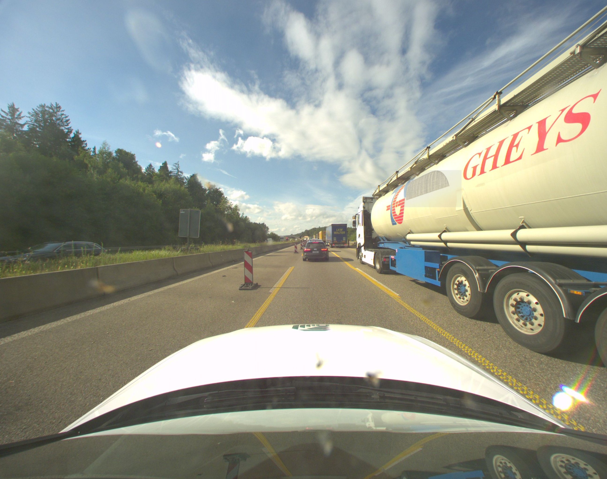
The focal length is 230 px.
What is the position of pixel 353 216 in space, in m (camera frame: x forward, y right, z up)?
(14.47, 2.95, 1.34)

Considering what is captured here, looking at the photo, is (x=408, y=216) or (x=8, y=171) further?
(x=8, y=171)

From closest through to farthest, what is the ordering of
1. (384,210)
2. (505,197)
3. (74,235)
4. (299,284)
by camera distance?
(505,197) < (299,284) < (384,210) < (74,235)

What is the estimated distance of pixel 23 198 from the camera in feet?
69.6

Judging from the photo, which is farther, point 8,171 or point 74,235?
point 74,235

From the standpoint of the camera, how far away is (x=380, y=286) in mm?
7200

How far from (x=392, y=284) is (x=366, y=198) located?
7.02 m

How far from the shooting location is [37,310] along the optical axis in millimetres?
4968

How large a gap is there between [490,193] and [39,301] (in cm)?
927

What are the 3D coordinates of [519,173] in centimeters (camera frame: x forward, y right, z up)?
(311, 290, 87)

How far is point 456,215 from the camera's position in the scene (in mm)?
4659

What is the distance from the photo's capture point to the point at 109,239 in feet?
101

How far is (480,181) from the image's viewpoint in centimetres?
380

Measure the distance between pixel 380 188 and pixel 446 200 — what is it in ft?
16.5

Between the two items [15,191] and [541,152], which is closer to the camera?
[541,152]

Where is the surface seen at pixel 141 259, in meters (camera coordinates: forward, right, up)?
(8.56, -6.26, -0.77)

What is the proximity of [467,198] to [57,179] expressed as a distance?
36262 millimetres

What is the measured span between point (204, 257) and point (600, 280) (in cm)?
1391

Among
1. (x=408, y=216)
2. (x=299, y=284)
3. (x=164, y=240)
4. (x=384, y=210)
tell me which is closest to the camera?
(x=408, y=216)

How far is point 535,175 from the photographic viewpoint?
289 cm

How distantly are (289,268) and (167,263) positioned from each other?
5.59 meters

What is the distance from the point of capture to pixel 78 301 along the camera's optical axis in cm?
582

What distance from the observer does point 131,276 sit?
7.74 m
